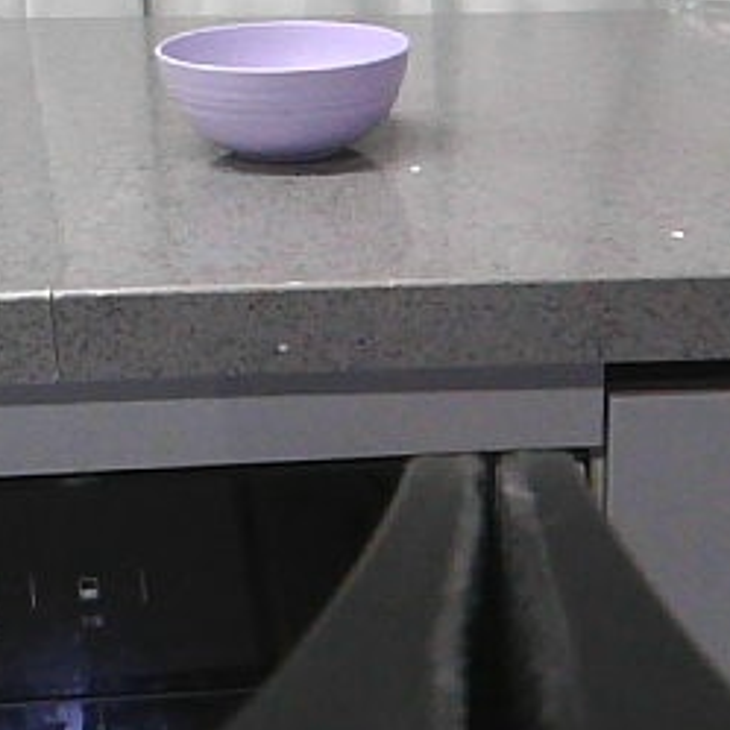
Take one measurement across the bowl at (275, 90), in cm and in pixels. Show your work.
Actual size ≈ 11.5 cm
Endpoints: (168, 90), (397, 90)
Size in pixels = 397 - 168 = 229 px
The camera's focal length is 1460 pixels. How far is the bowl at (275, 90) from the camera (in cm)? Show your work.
Depth = focal length × actual size / size in pixels = 1460 × 11.5 / 229 = 73.3 cm
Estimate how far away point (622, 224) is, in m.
0.666
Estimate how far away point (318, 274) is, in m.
0.605
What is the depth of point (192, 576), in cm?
64.6
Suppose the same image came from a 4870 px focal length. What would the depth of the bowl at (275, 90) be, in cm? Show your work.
Depth = focal length × actual size / size in pixels = 4870 × 11.5 / 229 = 244.6 cm
